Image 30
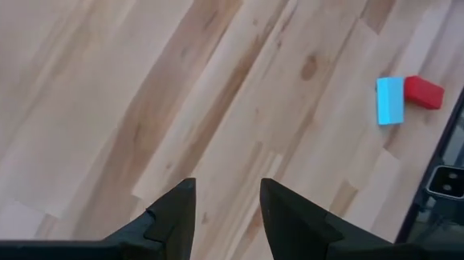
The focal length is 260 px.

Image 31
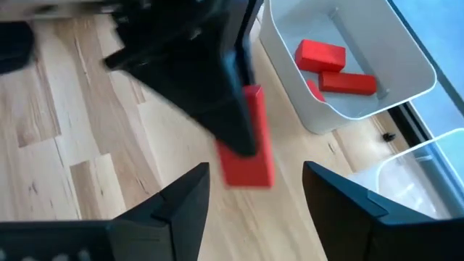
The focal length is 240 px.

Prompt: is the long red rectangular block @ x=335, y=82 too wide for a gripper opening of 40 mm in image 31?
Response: no

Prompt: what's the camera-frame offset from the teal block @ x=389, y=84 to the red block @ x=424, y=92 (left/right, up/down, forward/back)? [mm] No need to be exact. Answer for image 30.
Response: right by 59 mm, down by 6 mm, forward by 18 mm

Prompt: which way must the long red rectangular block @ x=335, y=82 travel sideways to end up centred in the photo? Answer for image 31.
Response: left

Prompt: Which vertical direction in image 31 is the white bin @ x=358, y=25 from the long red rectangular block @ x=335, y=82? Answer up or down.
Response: up

